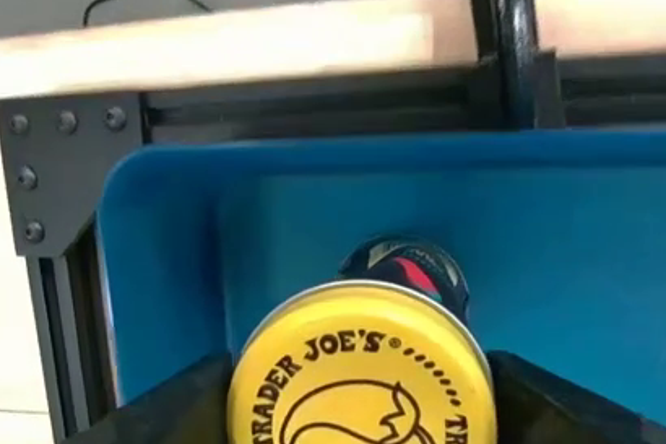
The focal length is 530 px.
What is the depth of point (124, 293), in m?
0.163
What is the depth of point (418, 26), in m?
0.181
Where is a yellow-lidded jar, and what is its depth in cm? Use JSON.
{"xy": [359, 415], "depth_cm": 8.9}
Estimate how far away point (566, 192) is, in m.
0.183
